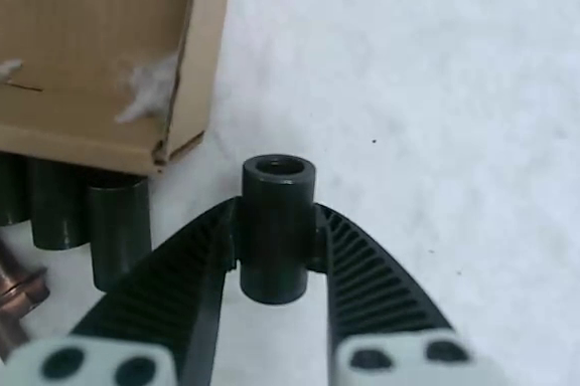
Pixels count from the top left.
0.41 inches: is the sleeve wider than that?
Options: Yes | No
Yes
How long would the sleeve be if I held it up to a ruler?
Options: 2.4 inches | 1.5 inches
1.5 inches
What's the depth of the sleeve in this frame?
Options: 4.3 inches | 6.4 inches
4.3 inches
